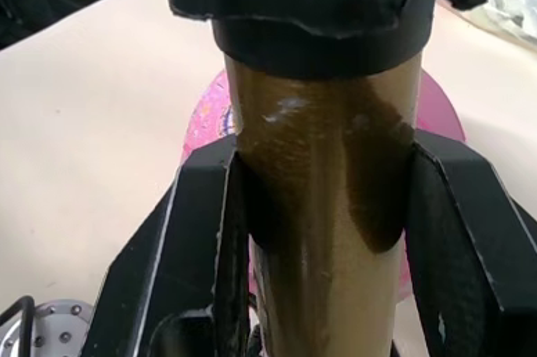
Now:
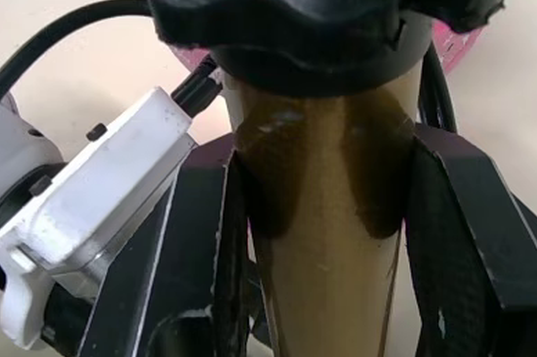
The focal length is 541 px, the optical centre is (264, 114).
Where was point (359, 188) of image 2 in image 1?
on the gripper
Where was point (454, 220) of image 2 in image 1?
on the gripper
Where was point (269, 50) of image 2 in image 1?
on the gripper
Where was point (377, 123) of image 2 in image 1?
on the gripper
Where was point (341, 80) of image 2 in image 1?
on the gripper
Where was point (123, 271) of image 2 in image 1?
on the gripper
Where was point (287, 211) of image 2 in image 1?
on the gripper
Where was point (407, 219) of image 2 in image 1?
on the gripper
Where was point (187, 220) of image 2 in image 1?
on the gripper
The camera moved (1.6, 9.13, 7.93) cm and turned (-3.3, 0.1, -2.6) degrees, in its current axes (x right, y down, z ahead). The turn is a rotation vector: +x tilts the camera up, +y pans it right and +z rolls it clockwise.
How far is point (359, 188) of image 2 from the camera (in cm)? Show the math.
Match in image 1: it moves with the camera, so can't triangulate
Depth by eye ≈ 7.9 cm
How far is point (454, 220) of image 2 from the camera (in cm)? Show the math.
Match in image 1: it moves with the camera, so can't triangulate
Depth by eye ≈ 6.7 cm
